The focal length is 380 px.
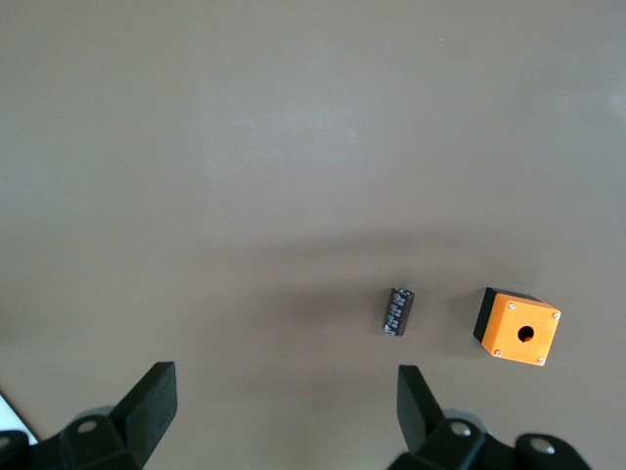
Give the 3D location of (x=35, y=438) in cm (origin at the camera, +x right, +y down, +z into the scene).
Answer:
(-43.8, 31.6, 58.9)

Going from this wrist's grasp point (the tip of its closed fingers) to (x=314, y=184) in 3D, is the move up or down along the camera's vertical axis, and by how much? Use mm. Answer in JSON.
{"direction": "up", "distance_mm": 131}

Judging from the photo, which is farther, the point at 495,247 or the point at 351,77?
the point at 495,247

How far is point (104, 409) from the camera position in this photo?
582mm

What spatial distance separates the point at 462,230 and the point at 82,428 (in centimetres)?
50.4

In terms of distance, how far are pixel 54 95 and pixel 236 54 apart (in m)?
0.255

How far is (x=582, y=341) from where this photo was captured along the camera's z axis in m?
0.548

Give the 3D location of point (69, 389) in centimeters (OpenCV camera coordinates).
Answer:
(-37.9, 23.5, 57.8)

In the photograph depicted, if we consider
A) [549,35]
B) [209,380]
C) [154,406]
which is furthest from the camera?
[209,380]

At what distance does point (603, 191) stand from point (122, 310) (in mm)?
703

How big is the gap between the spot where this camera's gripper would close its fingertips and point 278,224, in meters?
0.376

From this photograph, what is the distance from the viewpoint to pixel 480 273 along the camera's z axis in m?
0.535

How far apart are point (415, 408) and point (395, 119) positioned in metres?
0.444

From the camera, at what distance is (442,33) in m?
0.486

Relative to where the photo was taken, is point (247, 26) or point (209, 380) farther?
point (209, 380)

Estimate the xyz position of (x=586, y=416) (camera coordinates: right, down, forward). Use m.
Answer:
(0.409, 0.272, 0.566)

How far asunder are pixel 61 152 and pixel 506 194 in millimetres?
618

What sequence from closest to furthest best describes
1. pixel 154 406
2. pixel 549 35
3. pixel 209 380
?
pixel 154 406 < pixel 549 35 < pixel 209 380

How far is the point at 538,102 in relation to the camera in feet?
1.630

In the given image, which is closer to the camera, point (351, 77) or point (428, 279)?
point (351, 77)

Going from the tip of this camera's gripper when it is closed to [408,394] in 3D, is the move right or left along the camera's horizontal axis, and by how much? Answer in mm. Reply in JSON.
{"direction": "right", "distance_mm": 43}

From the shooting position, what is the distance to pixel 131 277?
547 mm

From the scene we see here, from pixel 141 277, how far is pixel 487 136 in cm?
52.3

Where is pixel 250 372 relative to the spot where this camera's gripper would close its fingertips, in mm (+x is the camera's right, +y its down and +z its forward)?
(-86, 144, 403)

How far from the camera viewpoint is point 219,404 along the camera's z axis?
57.6 cm

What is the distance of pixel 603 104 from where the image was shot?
49.6 centimetres

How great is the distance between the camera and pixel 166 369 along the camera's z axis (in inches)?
5.61
